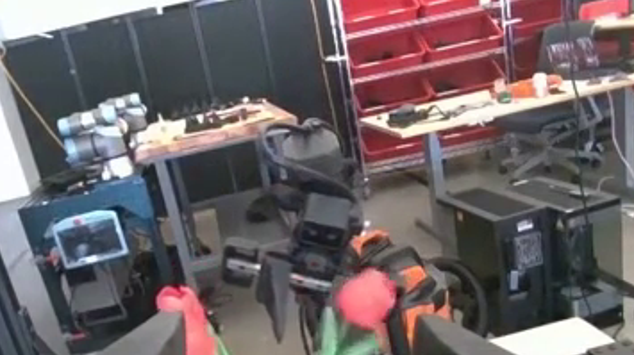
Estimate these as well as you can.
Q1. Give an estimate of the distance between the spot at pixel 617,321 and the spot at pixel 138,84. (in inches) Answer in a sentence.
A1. The distance of the spot at pixel 617,321 from the spot at pixel 138,84 is about 133.5 in.

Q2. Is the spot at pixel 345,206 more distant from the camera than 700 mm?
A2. no

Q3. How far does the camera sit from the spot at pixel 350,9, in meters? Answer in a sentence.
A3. Along the camera's viewing axis, the spot at pixel 350,9 is 4.254 m out.

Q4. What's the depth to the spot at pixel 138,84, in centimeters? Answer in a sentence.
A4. The spot at pixel 138,84 has a depth from the camera of 426.5 cm.

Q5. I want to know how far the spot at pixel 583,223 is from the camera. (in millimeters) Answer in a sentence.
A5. The distance from the camera to the spot at pixel 583,223 is 2258 mm.

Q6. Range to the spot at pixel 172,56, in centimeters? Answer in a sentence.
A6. The depth of the spot at pixel 172,56 is 429.3 cm.

